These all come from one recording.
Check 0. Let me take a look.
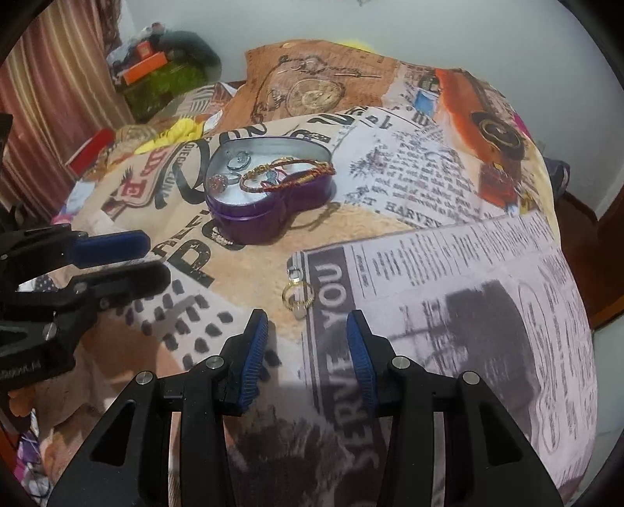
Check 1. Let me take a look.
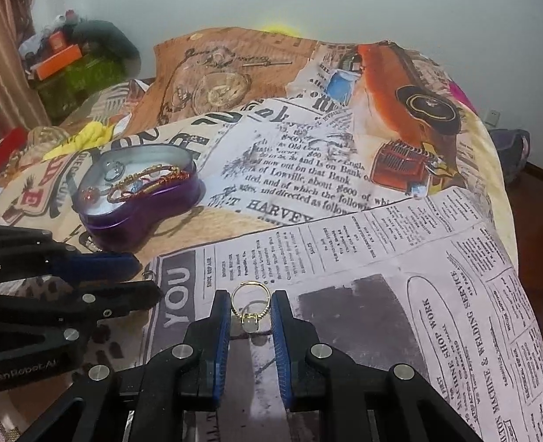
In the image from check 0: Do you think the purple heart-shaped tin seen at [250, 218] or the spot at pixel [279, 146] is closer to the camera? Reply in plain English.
Of the purple heart-shaped tin seen at [250, 218] and the spot at pixel [279, 146], the lower depth value goes to the purple heart-shaped tin seen at [250, 218].
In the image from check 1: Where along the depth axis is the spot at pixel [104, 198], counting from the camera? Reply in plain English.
The spot at pixel [104, 198] sits 0.176 m from the camera.
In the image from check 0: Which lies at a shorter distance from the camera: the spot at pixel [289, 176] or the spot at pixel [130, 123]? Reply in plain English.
Between the spot at pixel [289, 176] and the spot at pixel [130, 123], the one that comes first in depth is the spot at pixel [289, 176].
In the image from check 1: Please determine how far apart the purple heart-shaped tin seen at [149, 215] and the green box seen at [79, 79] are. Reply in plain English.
From the purple heart-shaped tin seen at [149, 215] to the green box seen at [79, 79] it is 1.562 m.
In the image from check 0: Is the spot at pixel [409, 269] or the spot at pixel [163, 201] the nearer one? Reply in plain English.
Between the spot at pixel [409, 269] and the spot at pixel [163, 201], the one more in the foreground is the spot at pixel [409, 269].
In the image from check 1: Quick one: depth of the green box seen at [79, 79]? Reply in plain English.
Along the camera's viewing axis, the green box seen at [79, 79] is 1.091 m out.
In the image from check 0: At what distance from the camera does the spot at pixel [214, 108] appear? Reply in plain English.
Seen from the camera, the spot at pixel [214, 108] lies at a depth of 0.770 m.
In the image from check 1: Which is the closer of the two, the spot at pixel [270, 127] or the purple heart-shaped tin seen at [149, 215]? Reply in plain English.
For the spot at pixel [270, 127] versus the purple heart-shaped tin seen at [149, 215], closer to the camera is the purple heart-shaped tin seen at [149, 215].
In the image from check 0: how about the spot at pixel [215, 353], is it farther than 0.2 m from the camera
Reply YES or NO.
NO
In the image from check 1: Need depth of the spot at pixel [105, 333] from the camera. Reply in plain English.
Relative to the camera, the spot at pixel [105, 333] sits at a depth of 0.123 m.
